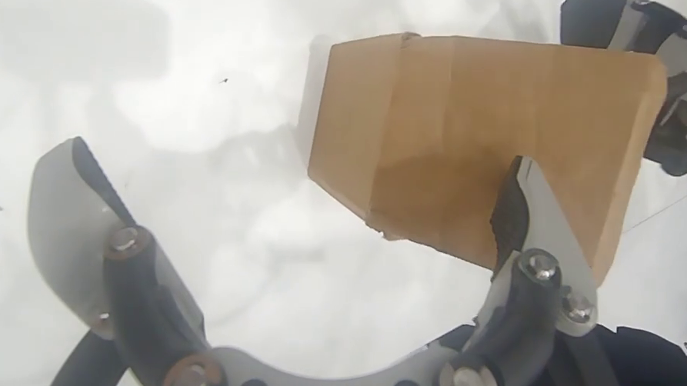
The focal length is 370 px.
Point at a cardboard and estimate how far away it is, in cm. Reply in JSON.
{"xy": [421, 127], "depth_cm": 14.4}
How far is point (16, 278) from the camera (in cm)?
17.2
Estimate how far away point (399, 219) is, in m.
0.151
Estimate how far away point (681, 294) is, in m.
1.873
